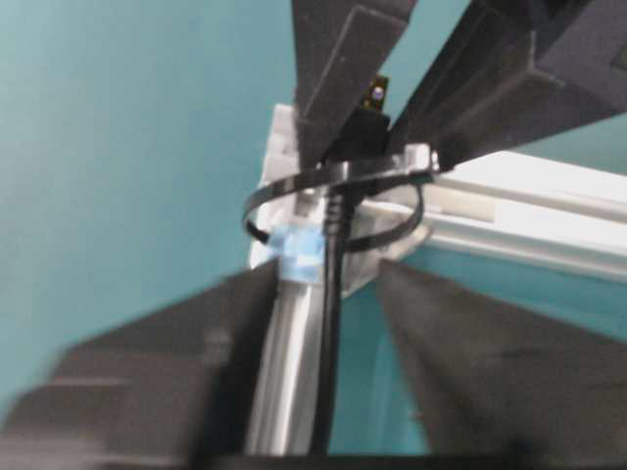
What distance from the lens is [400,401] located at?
0.704ft

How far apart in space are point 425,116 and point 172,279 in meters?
0.11

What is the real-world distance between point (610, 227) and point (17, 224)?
196mm

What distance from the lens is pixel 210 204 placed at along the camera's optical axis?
0.22 metres

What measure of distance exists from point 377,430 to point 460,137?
12.3cm

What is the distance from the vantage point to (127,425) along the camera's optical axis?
68mm

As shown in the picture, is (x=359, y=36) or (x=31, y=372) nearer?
(x=359, y=36)

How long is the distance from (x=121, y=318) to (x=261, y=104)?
0.299 ft

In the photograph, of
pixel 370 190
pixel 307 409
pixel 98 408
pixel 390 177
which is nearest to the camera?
pixel 98 408

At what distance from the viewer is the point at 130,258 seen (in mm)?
212

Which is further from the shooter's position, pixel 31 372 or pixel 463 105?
pixel 31 372

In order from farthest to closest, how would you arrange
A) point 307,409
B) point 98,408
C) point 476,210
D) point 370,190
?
point 476,210 > point 307,409 > point 370,190 > point 98,408

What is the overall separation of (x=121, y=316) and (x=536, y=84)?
153 mm

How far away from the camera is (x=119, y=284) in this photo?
20.9 cm

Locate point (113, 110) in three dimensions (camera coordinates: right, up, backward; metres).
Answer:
(-0.069, 0.047, -0.224)

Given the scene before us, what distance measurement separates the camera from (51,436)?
6.6 centimetres

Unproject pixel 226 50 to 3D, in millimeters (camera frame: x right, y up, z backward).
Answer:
(-31, 72, -237)

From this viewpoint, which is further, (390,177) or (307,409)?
(307,409)

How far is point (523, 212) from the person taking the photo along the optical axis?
0.21m

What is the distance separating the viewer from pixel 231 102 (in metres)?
0.23

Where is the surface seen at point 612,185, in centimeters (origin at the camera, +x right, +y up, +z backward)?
(10.1, 2.0, -21.3)

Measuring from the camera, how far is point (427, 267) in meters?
0.23

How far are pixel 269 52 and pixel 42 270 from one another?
4.46 inches
